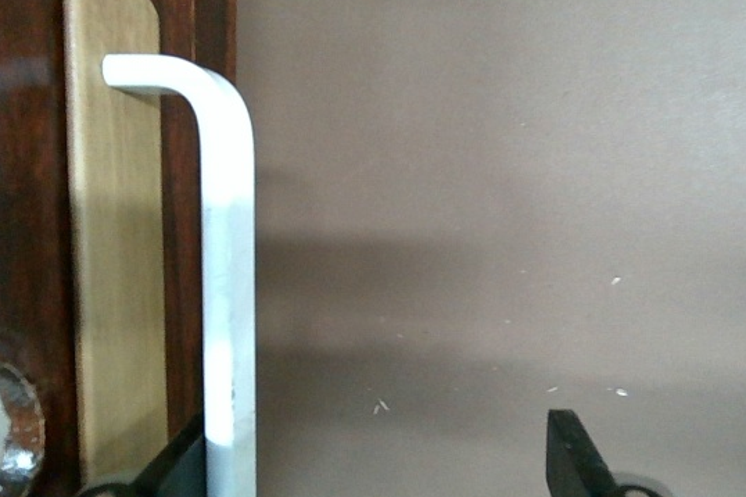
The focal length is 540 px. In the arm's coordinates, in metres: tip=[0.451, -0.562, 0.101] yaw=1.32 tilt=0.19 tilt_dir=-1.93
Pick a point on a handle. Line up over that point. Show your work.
Handle: at (139, 72)
Where the gripper would land: (442, 344)
Offset right in the image: about -0.046 m
Offset up in the image: about 0.104 m
Image right, in the arm's axes = (cos(yaw), sin(yaw)) = (cos(1.32), sin(1.32)) = (0.248, 0.969)
Image up, in the arm's axes = (-sin(yaw), cos(yaw)) = (-0.969, 0.248)
Move = offset right * image right + offset up * image up = -0.046 * (0.248, 0.969) + 0.104 * (-0.969, 0.248) = (-0.112, -0.019) m
New position = tip + move = (0.451, -0.562) + (-0.112, -0.019) = (0.339, -0.581) m
Distance to move = sqrt((-0.112)^2 + (-0.019)^2) = 0.114 m
Lined up already (within 0.02 m)? 0.114 >= 0.02, so no
